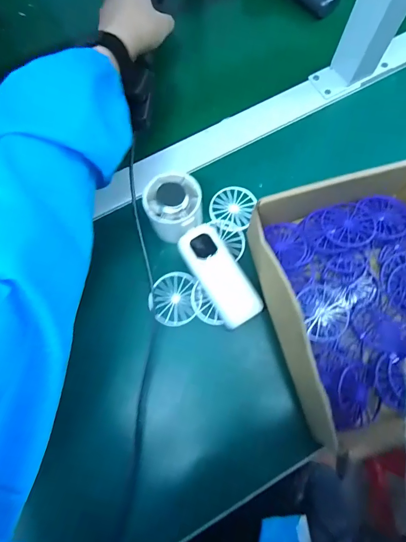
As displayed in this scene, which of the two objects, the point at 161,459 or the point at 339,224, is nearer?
the point at 339,224

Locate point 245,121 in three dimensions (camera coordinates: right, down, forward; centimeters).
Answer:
(5.1, -17.9, 40.4)

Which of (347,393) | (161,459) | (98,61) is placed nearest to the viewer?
(98,61)

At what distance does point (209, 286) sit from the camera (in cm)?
32.5

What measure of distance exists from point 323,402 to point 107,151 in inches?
10.07

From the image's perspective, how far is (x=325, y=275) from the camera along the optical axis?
0.338m

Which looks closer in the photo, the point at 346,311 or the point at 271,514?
the point at 346,311

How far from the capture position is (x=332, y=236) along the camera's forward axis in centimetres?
34.1

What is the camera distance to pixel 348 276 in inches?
13.35

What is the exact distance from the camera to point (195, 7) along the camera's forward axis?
26.45 inches

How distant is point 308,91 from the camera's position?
1.337ft

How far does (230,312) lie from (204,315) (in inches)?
1.23

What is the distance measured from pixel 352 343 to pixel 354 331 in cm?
1.1

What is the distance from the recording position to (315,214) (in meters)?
0.357

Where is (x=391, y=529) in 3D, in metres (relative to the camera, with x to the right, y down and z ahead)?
(0.116, 0.158, 0.228)

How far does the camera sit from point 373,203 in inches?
13.96

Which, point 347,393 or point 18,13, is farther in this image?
point 18,13

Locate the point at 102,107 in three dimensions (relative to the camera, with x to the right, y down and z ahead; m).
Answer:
(-0.080, -0.132, 0.272)

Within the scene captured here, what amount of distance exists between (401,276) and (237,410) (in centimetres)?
23.7

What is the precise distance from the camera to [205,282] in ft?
1.070

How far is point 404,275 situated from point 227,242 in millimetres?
170

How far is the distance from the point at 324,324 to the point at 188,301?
0.129 metres

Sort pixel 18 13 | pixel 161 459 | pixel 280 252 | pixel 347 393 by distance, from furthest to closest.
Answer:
1. pixel 18 13
2. pixel 161 459
3. pixel 280 252
4. pixel 347 393
